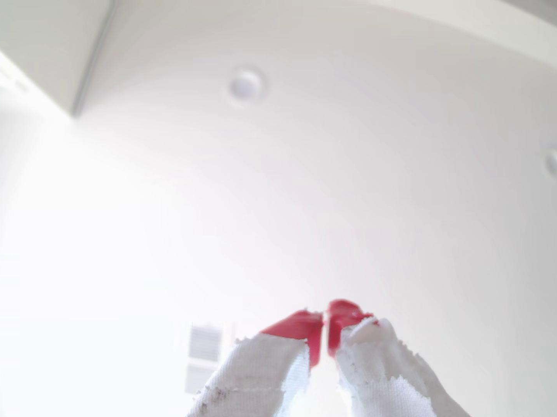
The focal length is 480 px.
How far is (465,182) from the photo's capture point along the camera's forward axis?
3.335 ft

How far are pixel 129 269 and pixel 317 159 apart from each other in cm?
46.1

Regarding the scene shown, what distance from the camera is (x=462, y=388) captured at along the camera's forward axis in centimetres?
95.6

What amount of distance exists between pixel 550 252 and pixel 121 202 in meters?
1.018

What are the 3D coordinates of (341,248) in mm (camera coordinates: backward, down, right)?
(-985, 82, 130)

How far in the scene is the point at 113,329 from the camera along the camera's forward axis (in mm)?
940

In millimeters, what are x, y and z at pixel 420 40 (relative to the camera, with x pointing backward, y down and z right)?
(-1056, -414, 345)

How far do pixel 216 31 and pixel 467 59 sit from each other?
0.618 meters

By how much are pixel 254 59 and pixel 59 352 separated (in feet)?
2.615

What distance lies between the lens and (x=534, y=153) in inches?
40.89

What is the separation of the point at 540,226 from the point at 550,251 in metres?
0.071

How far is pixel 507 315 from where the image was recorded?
98.1cm

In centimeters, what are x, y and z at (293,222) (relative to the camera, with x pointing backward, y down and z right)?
(-98.6, 3.0, 3.1)

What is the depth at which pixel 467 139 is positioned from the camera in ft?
3.384

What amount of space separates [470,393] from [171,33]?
109.7 cm

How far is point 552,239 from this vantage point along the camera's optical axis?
1.011m

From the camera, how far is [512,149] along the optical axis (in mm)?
1036

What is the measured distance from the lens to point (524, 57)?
107.5 cm
